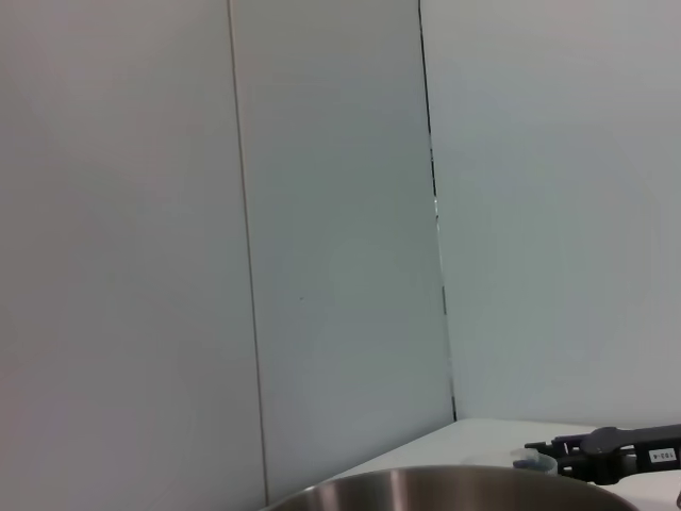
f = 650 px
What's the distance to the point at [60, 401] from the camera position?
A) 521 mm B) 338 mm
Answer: A
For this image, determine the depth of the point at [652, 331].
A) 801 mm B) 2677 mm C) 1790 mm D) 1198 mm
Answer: A
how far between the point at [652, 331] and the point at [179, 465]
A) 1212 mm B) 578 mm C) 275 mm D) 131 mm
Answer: B
